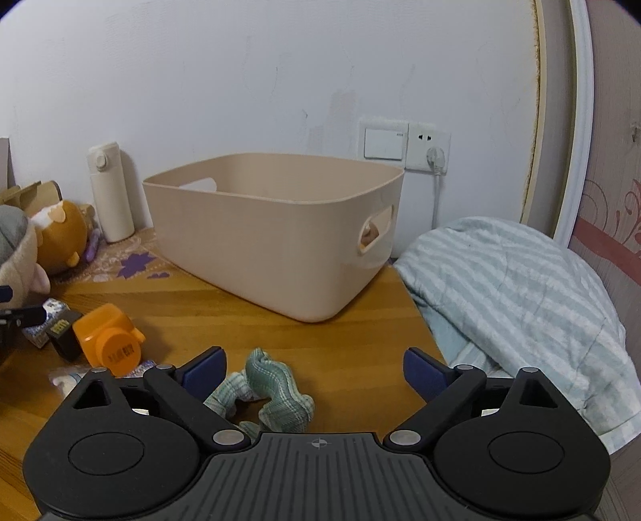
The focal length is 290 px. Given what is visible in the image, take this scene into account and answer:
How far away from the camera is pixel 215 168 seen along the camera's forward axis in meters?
0.43

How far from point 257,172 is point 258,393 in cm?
36.8

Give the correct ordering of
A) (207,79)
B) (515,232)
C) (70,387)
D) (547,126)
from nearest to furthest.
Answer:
(70,387), (515,232), (207,79), (547,126)

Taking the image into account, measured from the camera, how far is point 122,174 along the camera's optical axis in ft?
1.37

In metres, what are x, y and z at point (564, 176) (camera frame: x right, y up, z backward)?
(0.564, 0.239, -0.485)

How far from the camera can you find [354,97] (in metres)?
0.43

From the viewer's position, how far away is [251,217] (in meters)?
0.22

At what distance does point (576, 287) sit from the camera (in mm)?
236

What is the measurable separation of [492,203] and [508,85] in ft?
0.86

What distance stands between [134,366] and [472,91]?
2.102 feet

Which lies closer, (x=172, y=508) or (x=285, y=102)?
(x=172, y=508)

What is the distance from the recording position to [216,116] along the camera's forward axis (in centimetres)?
42.4

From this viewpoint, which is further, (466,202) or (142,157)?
(466,202)

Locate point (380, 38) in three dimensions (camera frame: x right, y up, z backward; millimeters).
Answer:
(102, 404, -371)

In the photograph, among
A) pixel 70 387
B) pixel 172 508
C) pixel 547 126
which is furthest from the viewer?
pixel 547 126

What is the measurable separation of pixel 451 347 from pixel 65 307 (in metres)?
0.45

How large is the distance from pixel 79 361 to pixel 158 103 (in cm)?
42.3

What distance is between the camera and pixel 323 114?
0.44 m

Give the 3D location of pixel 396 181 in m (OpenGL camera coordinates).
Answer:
(0.077, 0.098, -0.278)

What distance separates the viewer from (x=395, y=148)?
470mm

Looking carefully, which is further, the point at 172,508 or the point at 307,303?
the point at 307,303

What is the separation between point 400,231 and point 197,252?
0.39 metres

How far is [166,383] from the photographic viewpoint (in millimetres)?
78
